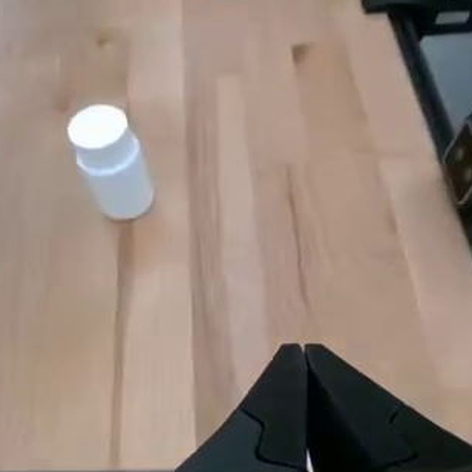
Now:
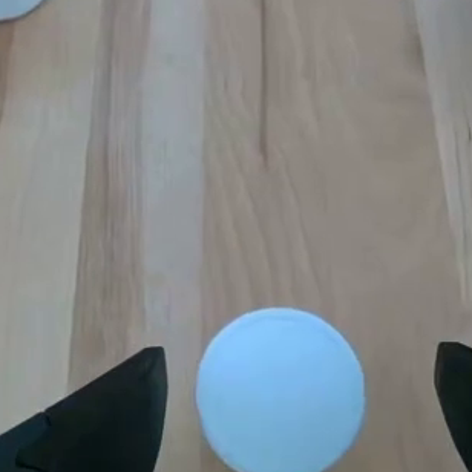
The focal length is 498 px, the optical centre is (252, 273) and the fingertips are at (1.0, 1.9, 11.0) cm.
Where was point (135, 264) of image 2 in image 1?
[232, 374]
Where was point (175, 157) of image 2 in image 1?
[248, 306]
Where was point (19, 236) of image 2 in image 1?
[153, 361]
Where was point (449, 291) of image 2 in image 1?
[431, 376]
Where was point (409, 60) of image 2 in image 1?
[389, 232]
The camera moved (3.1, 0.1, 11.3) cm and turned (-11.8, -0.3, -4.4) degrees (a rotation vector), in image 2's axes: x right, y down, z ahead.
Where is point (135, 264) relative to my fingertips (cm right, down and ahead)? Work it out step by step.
Same point in image 1: (232, 374)
Lens distortion: small
With the camera's turn undone = (232, 374) rotated by (11.8, 0.3, 4.4) degrees = (231, 268)
Shift in x = 231 - 135 = 96 px
Pixels from centre = 231 - 252 = -21 px
Depth = (focal length · move right - pixels from centre · move ahead) / shift = (498 · 3.1 - (-21) · 11.3) / 96 = (1543.8 - (-237.3)) / 96 = 1781.1 / 96 = 18.6 cm
Right of the camera = (x - centre x) · depth / focal length = (135 - 252) · 18.6 / 498 = -4.4 cm
Down from the camera = (y - centre y) · depth / focal length = (264 - 273) · 18.6 / 498 = -0.3 cm
From the fingertips = (right, down, depth) - fingertips = (-4.4, -0.3, 18.6) - (1.0, 1.9, 11.0) = (-5.4, -2.2, 7.6) cm
Between the fingers? no
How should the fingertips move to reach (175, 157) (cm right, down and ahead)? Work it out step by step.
Same point in image 1: (248, 306)
Lens distortion: small
With the camera's turn undone = (248, 306) rotated by (11.8, 0.3, 4.4) degrees = (252, 203)
Shift in x = 252 - 175 = 77 px
Pixels from centre = 252 - 252 = 0 px
Depth = (focal length · move right - pixels from centre · move ahead) / shift = (498 · 3.1 - 0 · 11.3) / 77 = (1543.8 - 0) / 77 = 1543.8 / 77 = 20.0 cm
Right of the camera = (x - centre x) · depth / focal length = (175 - 252) · 20.0 / 498 = -3.1 cm
Down from the camera = (y - centre y) · depth / focal length = (157 - 273) · 20.0 / 498 = -4.7 cm
From the fingertips = (right, down, depth) - fingertips = (-3.1, -4.7, 20.0) - (1.0, 1.9, 11.0) = (-4.1, -6.6, 9.0) cm
Between the fingers? no
